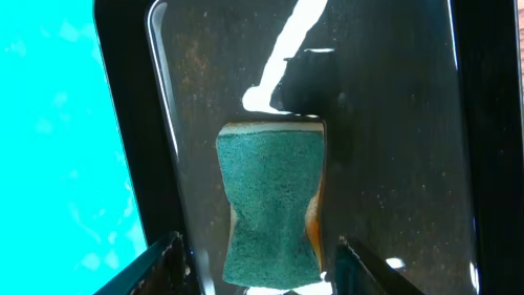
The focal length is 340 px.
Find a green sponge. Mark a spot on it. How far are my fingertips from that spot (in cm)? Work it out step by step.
Where the fingertips would meet: pixel (257, 251), depth ≈ 9.5 cm
Green sponge: pixel (271, 196), depth ≈ 18.0 cm
Ahead = object depth - fingertip depth = 18.0 - 9.5 = 8.5 cm
Right of the fingertips ≈ 0.8 cm
Down from the fingertips ≈ 0.2 cm
Distance = √(ahead² + right² + down²) = √(8.5² + 0.8² + 0.2²) = 8.5 cm
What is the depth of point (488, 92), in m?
0.161
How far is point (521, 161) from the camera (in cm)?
14.7
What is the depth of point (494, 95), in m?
0.158
